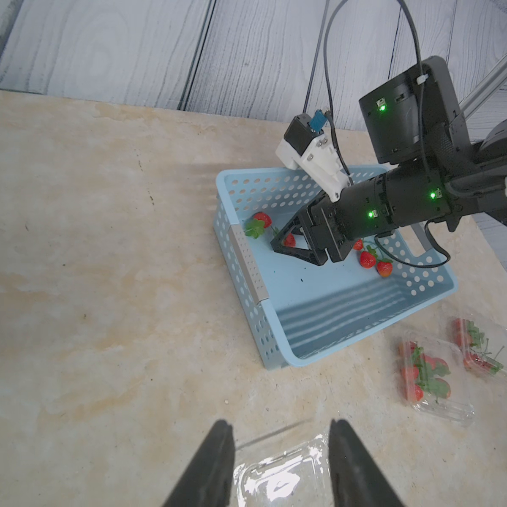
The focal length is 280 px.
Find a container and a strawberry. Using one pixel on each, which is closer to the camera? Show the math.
Container: pixel (434, 381), depth ~ 37.2 cm
Strawberry: pixel (383, 266), depth ~ 43.8 cm
Depths: 37.2 < 43.8
Closer to the camera: container
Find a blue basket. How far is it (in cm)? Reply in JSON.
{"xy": [313, 309], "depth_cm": 37.3}
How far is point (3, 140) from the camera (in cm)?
30.8
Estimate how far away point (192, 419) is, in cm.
27.1
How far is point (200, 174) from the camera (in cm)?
39.8
